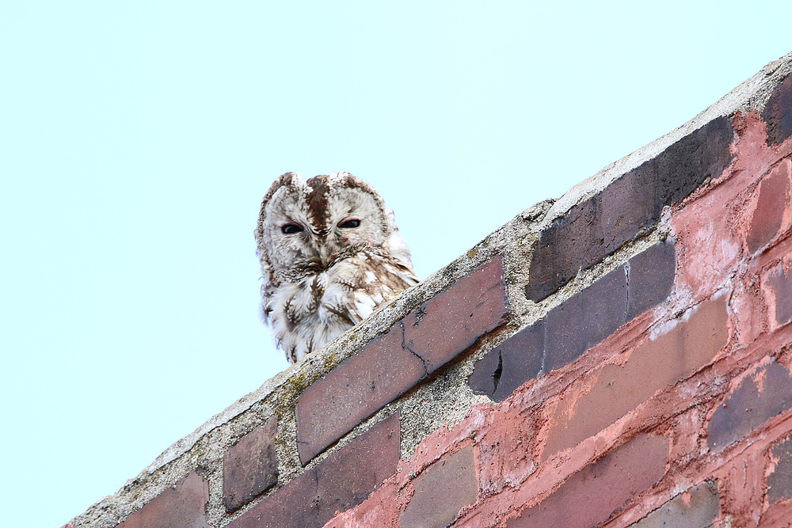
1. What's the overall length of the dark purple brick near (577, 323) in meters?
Somewhere around 0.22 m.
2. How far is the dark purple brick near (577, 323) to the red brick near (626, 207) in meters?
Just about 0.12 m.
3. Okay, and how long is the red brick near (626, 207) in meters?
It comes to about 0.24 m.
